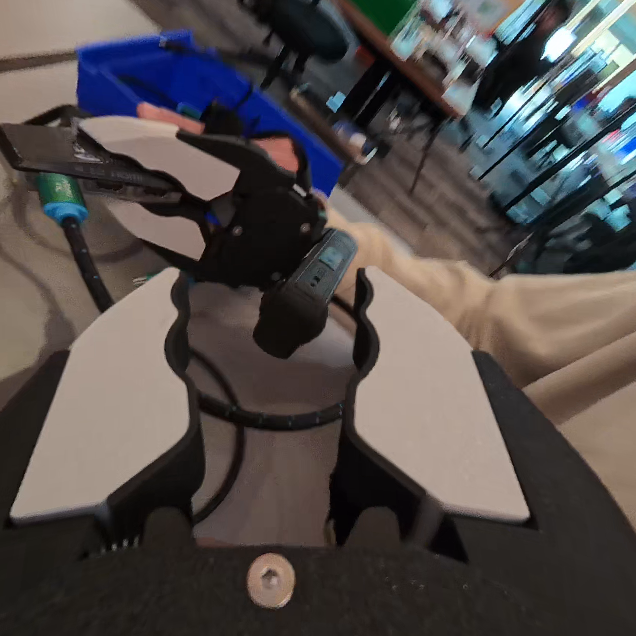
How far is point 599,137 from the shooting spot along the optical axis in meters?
3.207

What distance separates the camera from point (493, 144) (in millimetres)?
4998

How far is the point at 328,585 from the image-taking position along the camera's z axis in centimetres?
5.1

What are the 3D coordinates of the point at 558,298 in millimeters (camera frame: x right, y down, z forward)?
(232, -21, 426)

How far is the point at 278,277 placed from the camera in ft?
0.890

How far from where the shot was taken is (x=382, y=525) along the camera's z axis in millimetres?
60

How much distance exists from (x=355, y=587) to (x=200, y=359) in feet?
1.186

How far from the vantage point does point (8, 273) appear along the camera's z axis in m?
0.319

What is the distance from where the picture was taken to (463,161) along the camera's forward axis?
3.896m

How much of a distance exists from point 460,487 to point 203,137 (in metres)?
0.211

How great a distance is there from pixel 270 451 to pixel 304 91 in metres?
1.668

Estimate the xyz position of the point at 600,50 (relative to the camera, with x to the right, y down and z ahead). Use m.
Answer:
(3.298, -3.202, 5.052)

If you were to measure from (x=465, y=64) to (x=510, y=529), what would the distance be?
7.566ft

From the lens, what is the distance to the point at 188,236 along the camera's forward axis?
0.248 meters

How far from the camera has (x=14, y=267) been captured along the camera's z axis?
325 millimetres

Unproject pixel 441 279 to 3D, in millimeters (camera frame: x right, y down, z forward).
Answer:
(127, -43, 447)
